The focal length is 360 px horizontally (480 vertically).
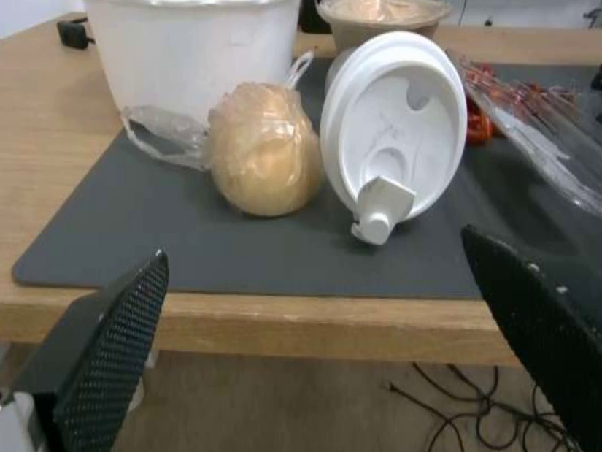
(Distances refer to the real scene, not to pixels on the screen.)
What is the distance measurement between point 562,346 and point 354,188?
14.4cm

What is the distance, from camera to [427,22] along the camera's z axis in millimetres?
365

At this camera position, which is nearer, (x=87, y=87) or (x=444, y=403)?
(x=87, y=87)

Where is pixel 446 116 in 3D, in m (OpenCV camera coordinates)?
(0.083, -0.047, 0.207)

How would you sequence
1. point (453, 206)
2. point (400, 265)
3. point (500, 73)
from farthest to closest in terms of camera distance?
point (500, 73), point (453, 206), point (400, 265)

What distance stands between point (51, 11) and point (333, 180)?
767 millimetres

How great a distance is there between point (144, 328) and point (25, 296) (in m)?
0.15

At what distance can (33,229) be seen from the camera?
0.23 meters

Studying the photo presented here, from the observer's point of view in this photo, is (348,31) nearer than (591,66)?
Yes

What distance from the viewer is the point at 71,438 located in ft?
0.21

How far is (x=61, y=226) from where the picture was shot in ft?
0.75

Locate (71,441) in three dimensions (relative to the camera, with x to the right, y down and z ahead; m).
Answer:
(-0.043, 0.030, 0.064)

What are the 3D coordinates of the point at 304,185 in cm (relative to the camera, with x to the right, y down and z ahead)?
(0.2, -2.0, 23.7)

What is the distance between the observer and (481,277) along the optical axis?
11.0 cm

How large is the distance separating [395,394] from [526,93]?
35.10 inches

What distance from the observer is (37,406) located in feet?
0.20

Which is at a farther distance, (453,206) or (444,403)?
(444,403)

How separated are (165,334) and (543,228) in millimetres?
250

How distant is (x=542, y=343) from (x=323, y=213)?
17.0 cm

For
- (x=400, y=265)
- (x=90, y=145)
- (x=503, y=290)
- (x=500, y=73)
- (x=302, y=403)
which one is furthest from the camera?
(x=302, y=403)

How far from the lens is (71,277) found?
0.648ft

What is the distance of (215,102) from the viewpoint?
1.027 ft

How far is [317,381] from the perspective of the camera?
1.12m
